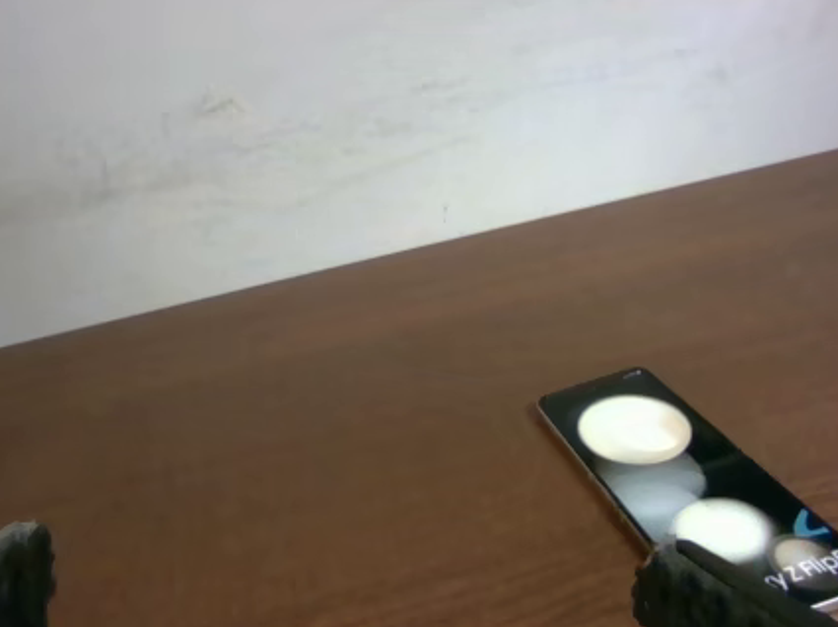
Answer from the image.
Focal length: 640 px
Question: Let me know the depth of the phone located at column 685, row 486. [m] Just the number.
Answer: 0.304

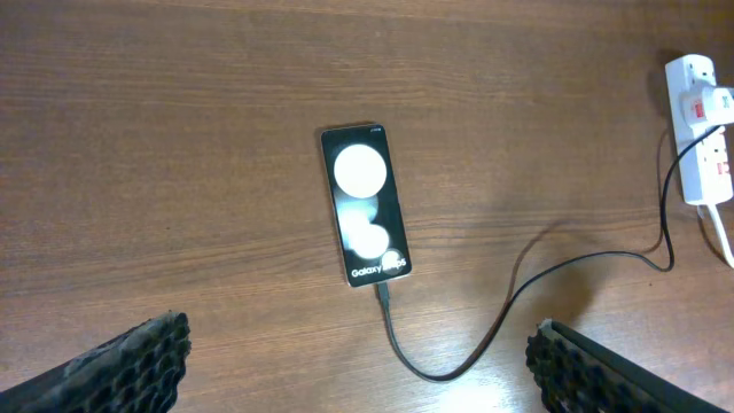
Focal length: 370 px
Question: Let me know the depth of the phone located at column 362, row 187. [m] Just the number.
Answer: 0.395

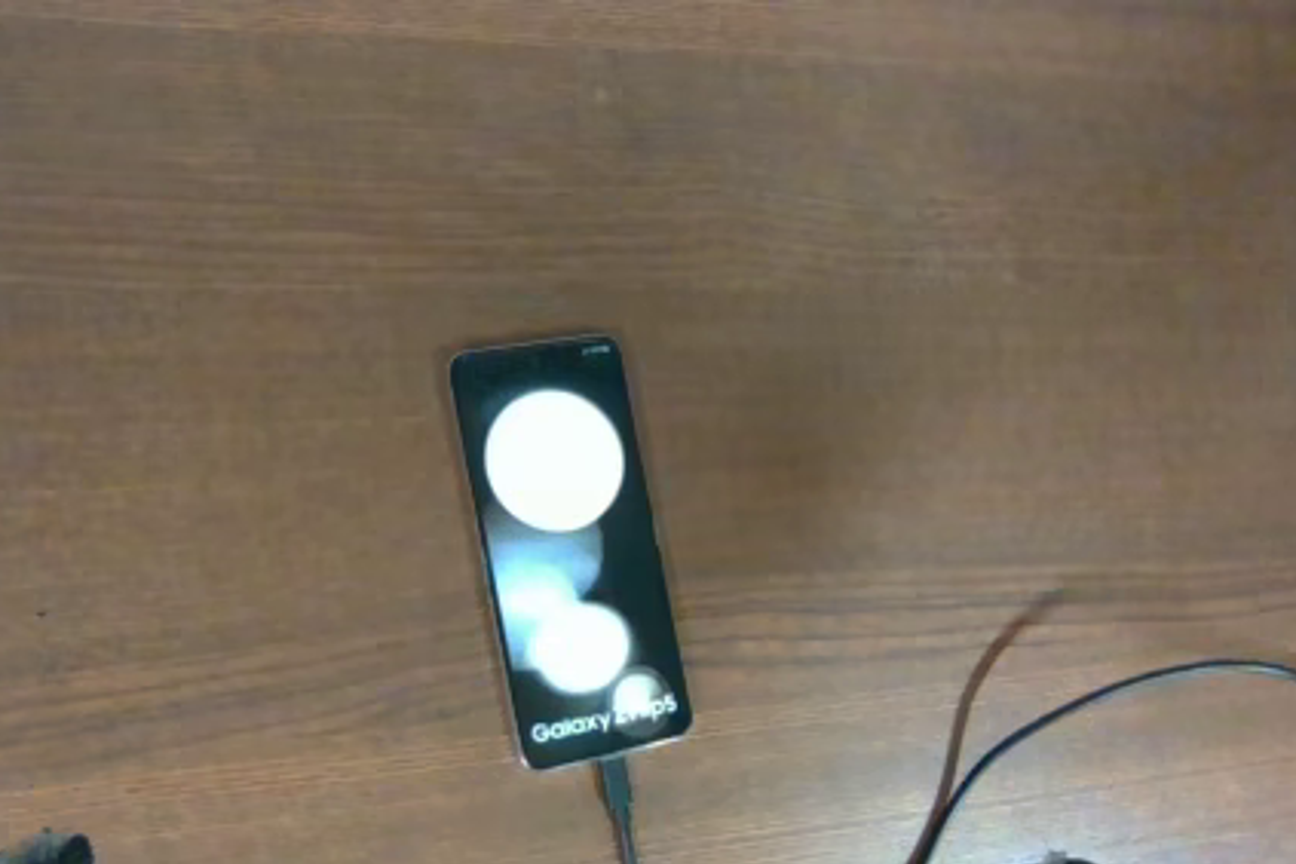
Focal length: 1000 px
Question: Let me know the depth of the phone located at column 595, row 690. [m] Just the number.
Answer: 0.393

